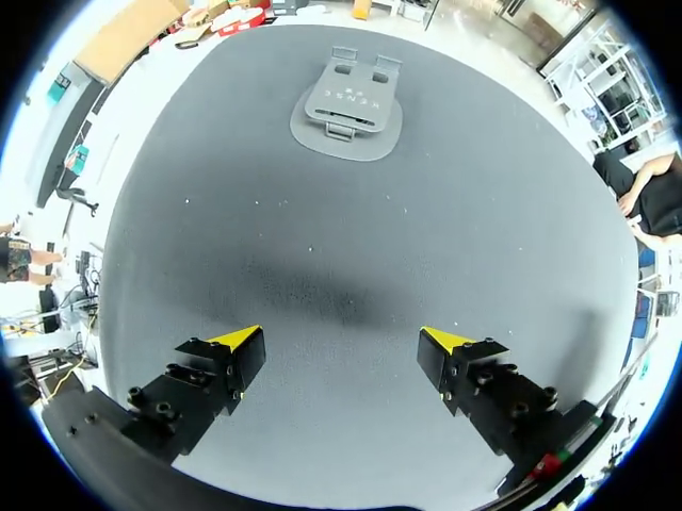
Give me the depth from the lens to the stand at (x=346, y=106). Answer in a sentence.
The stand at (x=346, y=106) appears at a camera distance of 0.132 m.
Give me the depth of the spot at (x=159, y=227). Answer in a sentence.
The spot at (x=159, y=227) appears at a camera distance of 0.133 m.
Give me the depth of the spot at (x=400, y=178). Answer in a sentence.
The spot at (x=400, y=178) appears at a camera distance of 0.149 m.
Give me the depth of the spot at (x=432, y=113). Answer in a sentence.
The spot at (x=432, y=113) appears at a camera distance of 0.159 m.
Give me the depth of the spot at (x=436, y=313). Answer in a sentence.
The spot at (x=436, y=313) appears at a camera distance of 0.141 m.
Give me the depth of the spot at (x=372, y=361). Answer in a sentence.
The spot at (x=372, y=361) appears at a camera distance of 0.134 m.
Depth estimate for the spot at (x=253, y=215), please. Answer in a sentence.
The camera sees the spot at (x=253, y=215) at a depth of 0.139 m.
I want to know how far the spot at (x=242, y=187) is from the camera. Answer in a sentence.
The z-distance from the camera to the spot at (x=242, y=187) is 0.141 m.
